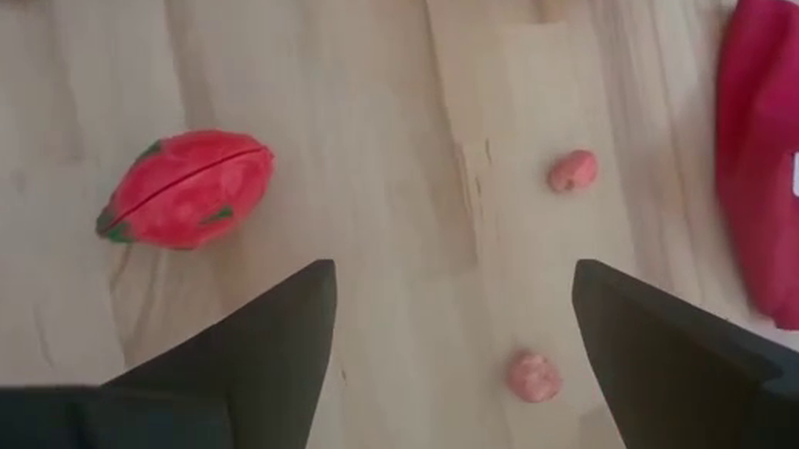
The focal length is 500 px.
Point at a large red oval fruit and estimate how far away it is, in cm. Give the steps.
Pixel: (192, 187)
Edges: (178, 247), (192, 132)
Span in pixels = sqrt((192 - 178)^2 + (247 - 132)^2) = 116 px
Physical span: about 4.9 cm
Distance = focal length * physical span / span in pixels = 500 * 4.9 / 116 = 21.1 cm
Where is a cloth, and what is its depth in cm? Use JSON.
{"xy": [798, 68], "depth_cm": 33.2}
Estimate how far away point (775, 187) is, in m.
0.321
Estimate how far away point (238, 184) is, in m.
0.214
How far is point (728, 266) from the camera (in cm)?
35.2
